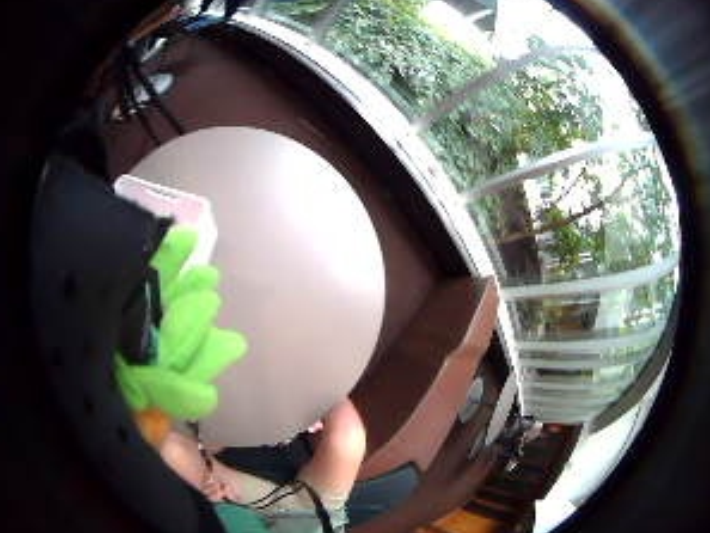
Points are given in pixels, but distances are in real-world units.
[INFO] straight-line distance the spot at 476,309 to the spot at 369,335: 774 mm.
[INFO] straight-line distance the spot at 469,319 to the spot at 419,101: 1546 mm.
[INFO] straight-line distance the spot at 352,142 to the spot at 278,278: 1265 mm.
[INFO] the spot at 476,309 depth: 920 mm.
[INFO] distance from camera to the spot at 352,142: 1204 mm.
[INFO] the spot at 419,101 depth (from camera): 972 mm.
